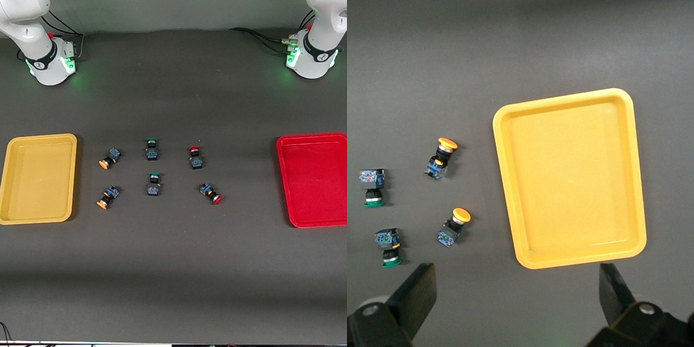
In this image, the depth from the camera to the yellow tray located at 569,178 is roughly 56cm.
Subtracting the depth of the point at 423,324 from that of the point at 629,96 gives -15cm.
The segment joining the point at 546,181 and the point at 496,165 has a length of 11cm.
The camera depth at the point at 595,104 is 54cm.
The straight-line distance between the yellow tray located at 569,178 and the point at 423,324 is 48cm.
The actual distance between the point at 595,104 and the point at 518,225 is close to 28cm.
